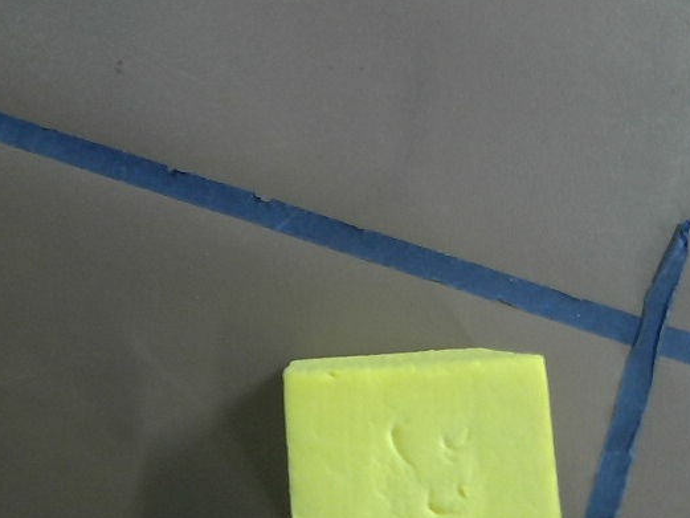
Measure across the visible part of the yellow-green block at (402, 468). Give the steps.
Actual size ≈ 5.8 cm
Edge pixels: (290, 476), (553, 459)
Size in the image = √((553 − 290)² + (476 − 459)²) = 264 px
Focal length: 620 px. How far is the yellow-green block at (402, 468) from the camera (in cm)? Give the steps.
Depth = focal length × actual size ÷ size in the image = 620 × 5.8 ÷ 264 = 13.6 cm
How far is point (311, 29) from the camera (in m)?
0.21
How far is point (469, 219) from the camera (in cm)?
20.3
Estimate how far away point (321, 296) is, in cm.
20.1
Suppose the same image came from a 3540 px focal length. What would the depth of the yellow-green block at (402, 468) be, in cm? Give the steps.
Depth = focal length × actual size ÷ size in the image = 3540 × 5.8 ÷ 264 = 77.8 cm
